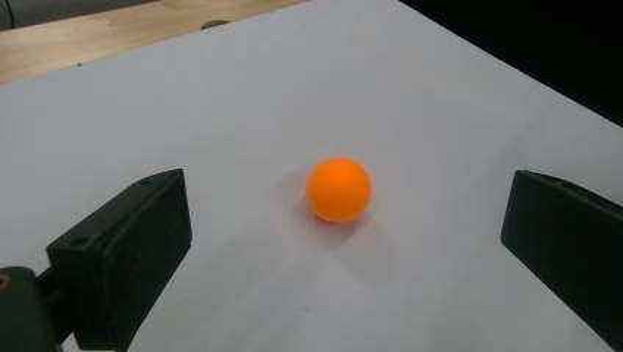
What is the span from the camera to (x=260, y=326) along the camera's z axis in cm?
16.1

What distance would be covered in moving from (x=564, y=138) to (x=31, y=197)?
442 mm

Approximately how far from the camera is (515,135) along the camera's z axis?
1.008 feet

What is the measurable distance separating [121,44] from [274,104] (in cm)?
17.3

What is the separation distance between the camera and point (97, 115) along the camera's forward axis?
0.728 feet

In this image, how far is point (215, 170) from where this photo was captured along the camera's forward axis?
8.36 inches

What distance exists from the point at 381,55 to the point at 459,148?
0.14m

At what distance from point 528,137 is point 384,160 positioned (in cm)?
16.8

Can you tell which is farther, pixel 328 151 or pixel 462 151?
pixel 462 151

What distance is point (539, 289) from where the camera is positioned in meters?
0.21

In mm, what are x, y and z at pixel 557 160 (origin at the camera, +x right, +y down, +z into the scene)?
(231, -15, 297)

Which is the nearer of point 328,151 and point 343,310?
point 343,310

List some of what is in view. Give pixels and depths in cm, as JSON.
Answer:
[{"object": "ball", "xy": [338, 189], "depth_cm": 18.4}]

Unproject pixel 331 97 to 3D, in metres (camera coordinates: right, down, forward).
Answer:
(0.018, -0.070, 0.285)

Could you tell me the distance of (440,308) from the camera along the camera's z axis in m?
0.19

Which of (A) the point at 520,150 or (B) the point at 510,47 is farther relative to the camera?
(B) the point at 510,47

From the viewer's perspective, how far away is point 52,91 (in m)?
0.23

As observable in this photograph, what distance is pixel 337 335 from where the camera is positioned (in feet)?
0.54
